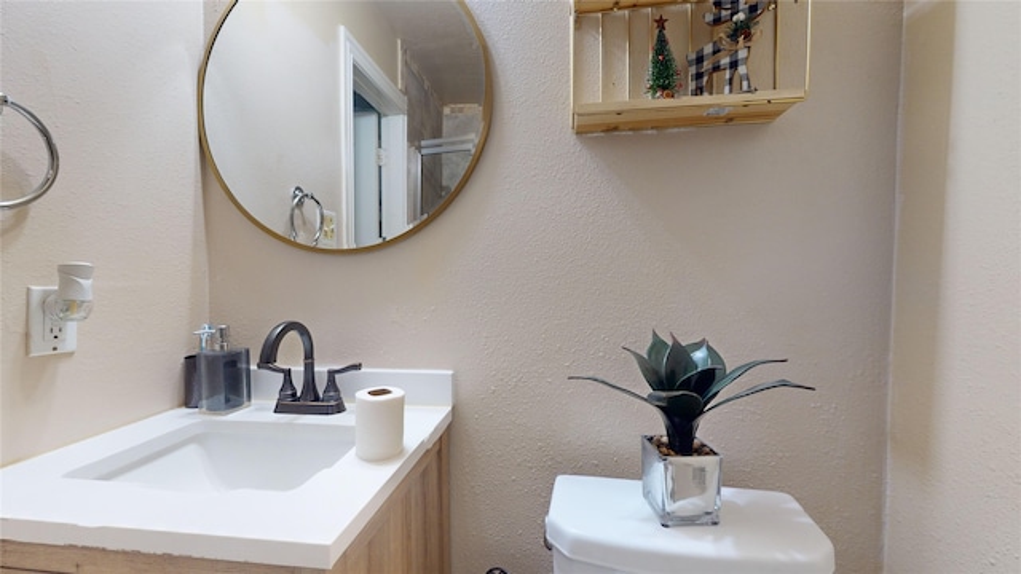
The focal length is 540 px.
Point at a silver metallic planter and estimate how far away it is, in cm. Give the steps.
Location: (680, 487)
Endpoints: (642, 455), (718, 517)
Apparent size = √((718 − 642)² + (517 − 455)²) = 98 px
Physical size ≈ 14.7 cm
Depth = focal length × physical size ÷ apparent size = 540 × 14.7 ÷ 98 = 81.0 cm
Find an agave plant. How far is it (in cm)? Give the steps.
Location: (688, 386)
Endpoints: (570, 377), (812, 389)
Apparent size = √((812 − 570)² + (389 − 377)²) = 242 px
Physical size ≈ 37.4 cm
Depth = focal length × physical size ÷ apparent size = 540 × 37.4 ÷ 242 = 83.5 cm
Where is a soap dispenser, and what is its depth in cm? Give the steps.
Location: (222, 372)
Endpoints: (211, 326), (228, 412)
Apparent size = √((228 − 211)² + (412 − 326)²) = 88 px
Physical size ≈ 16.9 cm
Depth = focal length × physical size ÷ apparent size = 540 × 16.9 ÷ 88 = 103.7 cm
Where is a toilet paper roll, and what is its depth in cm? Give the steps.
Location: (378, 423)
Endpoints: (375, 459), (382, 388)
Apparent size = √((382 − 375)² + (459 − 388)²) = 71 px
Physical size ≈ 10.5 cm
Depth = focal length × physical size ÷ apparent size = 540 × 10.5 ÷ 71 = 79.9 cm
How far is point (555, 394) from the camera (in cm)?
104.8
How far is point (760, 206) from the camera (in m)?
0.990
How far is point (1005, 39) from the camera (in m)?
0.748
